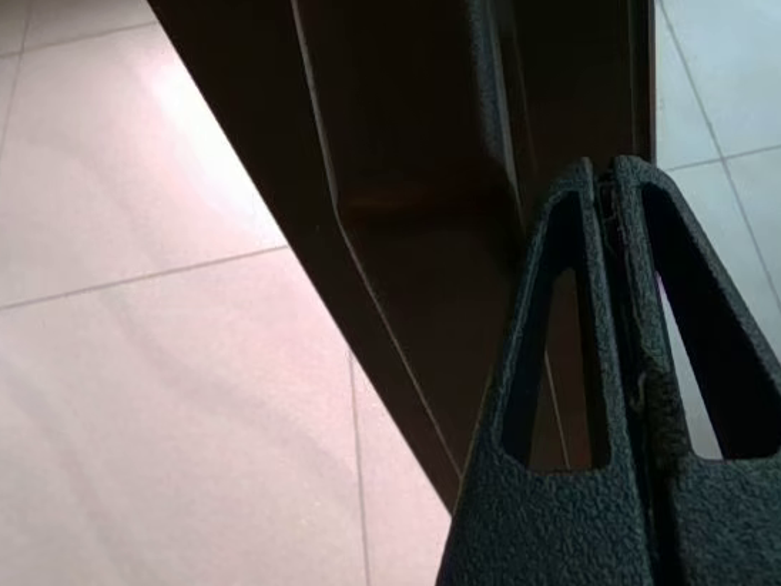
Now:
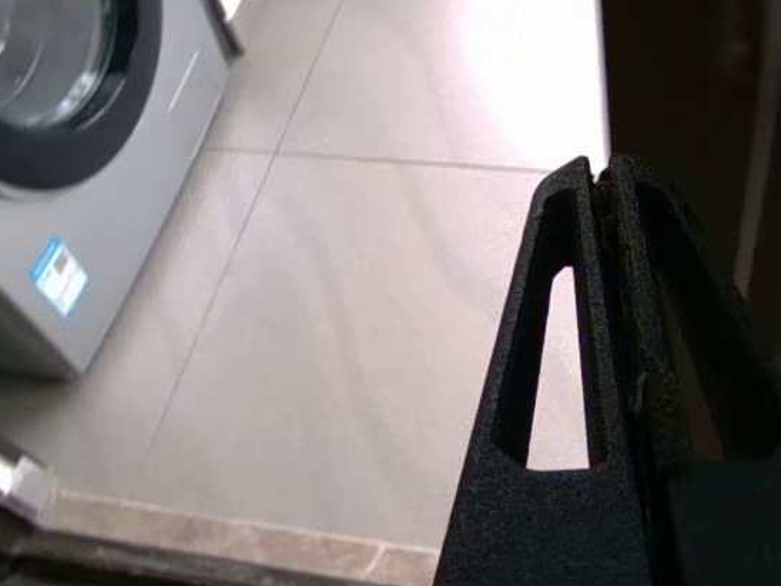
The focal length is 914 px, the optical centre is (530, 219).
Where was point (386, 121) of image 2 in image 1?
[78, 249]
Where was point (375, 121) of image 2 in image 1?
[66, 253]
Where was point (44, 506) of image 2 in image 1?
out of view
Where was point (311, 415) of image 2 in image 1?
[65, 580]
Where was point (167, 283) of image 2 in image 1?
out of view
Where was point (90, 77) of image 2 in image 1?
out of view
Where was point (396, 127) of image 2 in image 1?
[90, 252]
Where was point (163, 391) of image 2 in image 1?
out of view
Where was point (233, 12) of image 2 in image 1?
out of view
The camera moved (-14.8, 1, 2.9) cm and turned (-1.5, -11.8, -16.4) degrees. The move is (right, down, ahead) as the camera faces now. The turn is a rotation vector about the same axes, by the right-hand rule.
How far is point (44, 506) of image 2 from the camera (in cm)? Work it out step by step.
Same point in image 1: out of view, so can't triangulate
Depth by eye ≈ 118.6 cm
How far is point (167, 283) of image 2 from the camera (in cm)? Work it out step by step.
Same point in image 1: out of view, so can't triangulate
Depth by eye ≈ 137.6 cm
